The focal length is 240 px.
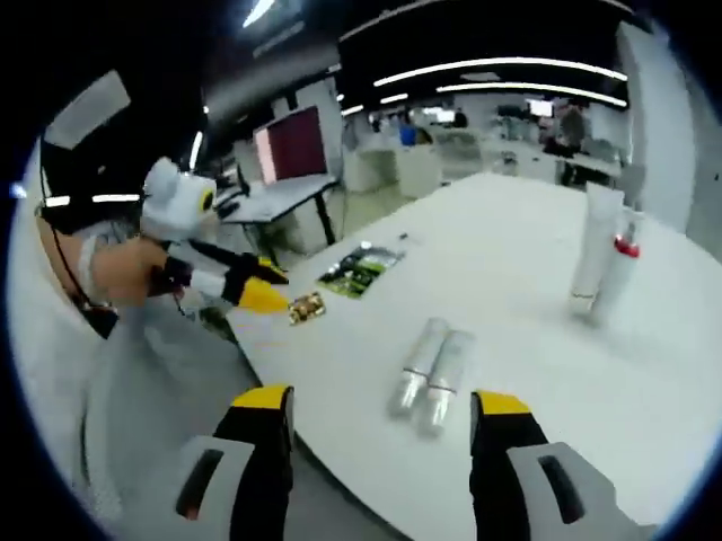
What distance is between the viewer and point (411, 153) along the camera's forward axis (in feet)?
8.110

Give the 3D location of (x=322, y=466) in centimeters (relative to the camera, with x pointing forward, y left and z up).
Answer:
(18.3, 5.4, -18.5)

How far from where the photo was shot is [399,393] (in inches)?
9.41

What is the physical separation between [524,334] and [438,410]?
0.165 metres

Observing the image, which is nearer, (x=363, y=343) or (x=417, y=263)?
(x=363, y=343)

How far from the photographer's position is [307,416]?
234 millimetres

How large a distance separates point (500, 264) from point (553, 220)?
368 millimetres

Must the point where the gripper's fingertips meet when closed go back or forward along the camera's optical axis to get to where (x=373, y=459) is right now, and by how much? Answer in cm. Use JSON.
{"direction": "forward", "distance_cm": 5.8}

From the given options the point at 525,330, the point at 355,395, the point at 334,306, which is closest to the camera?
the point at 355,395

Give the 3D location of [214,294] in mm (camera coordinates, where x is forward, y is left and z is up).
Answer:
(188, 151, -12)

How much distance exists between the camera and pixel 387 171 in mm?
3357

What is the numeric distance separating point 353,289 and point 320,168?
390 millimetres

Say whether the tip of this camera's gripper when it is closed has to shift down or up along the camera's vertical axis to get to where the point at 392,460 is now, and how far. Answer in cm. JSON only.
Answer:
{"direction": "down", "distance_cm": 11.7}

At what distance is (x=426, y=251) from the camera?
1.668 ft

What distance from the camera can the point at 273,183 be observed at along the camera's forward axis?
72.0 cm

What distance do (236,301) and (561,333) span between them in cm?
40.6

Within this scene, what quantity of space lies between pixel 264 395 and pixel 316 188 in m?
0.627

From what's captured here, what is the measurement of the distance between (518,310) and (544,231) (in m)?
0.354

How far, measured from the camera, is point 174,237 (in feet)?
0.530

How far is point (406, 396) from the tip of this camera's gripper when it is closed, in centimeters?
11.9

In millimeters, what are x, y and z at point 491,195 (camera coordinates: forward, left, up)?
(817, -450, 339)

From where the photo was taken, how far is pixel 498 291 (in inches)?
14.23

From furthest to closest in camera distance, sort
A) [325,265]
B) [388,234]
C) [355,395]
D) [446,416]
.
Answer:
[388,234]
[325,265]
[355,395]
[446,416]

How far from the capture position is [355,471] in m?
0.176

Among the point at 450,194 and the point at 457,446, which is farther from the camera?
the point at 450,194

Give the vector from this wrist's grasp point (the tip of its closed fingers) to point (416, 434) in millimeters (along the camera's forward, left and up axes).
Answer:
(76, -30, -99)

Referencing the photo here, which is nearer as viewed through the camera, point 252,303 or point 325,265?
point 252,303
